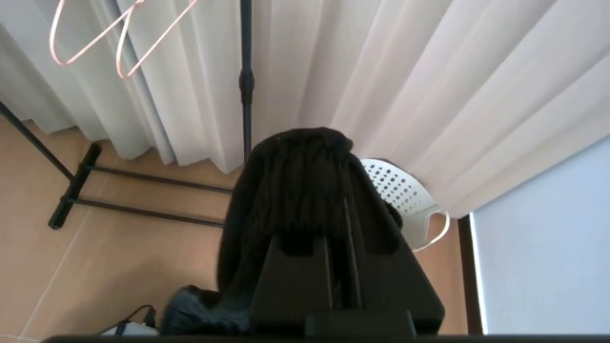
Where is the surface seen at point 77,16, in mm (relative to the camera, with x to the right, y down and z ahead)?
(-629, -432, 848)

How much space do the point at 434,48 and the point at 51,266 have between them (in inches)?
59.60

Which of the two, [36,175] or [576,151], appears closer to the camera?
[576,151]

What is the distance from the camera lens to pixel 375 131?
1.07 metres

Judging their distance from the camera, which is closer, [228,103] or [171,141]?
[228,103]

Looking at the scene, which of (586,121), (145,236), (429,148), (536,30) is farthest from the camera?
(145,236)

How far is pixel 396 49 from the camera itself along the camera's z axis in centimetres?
78.7

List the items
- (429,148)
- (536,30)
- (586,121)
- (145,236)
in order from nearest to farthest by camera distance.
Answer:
1. (536,30)
2. (586,121)
3. (429,148)
4. (145,236)

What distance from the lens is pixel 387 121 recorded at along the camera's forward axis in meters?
1.01

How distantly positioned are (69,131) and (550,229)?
2.03 m

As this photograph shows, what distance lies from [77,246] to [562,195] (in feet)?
5.87

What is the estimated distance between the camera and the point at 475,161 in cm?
110.9

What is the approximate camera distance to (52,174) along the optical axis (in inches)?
53.40

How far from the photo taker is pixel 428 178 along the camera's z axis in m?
1.28

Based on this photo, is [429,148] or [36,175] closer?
[429,148]

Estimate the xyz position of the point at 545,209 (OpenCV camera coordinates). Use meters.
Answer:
(0.835, 0.129, 1.055)

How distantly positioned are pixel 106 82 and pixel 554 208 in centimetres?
158.5

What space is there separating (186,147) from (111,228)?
0.46m

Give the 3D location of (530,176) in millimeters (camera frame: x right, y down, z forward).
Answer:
(828, 18, 1117)

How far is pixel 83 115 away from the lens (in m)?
1.28

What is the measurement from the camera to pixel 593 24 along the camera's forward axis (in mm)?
627

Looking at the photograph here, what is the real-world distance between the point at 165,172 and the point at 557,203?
155.0cm

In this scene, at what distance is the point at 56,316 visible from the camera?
43.32 inches
